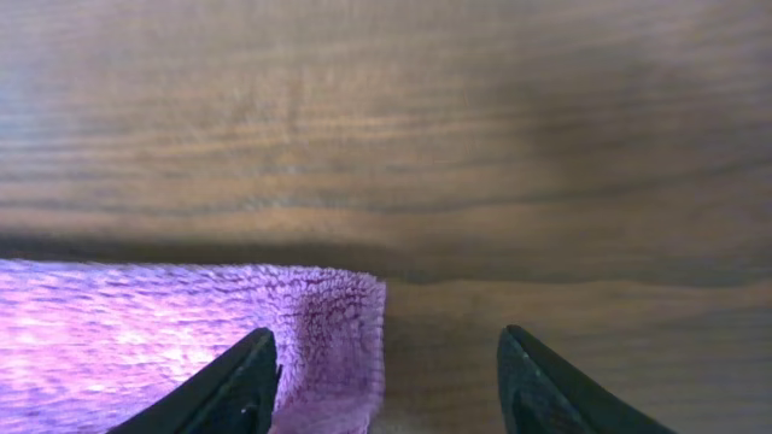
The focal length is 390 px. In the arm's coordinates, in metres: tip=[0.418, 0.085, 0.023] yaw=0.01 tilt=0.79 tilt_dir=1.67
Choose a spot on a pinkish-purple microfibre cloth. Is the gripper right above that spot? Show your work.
Pinkish-purple microfibre cloth: pixel (113, 329)
Going straight down, the gripper lands at: (392, 359)
Error right in the image ≈ -0.098 m
Error up in the image ≈ 0.009 m
Image right, in the arm's axes = (cos(yaw), sin(yaw)) = (cos(0.01), sin(0.01)) = (1.000, 0.010)
Image up, in the arm's axes = (-sin(yaw), cos(yaw)) = (-0.010, 1.000)
Move = error right × image right + error up × image up = -0.098 × (1.000, 0.010) + 0.009 × (-0.010, 1.000) = (-0.098, 0.008) m
New position = tip + move = (0.418, 0.085) + (-0.098, 0.008) = (0.320, 0.093) m
Length of the move = √((-0.098)² + 0.008²) = 0.098 m
Lined up (within 0.02 m)? 0.098 ≥ 0.02, so no
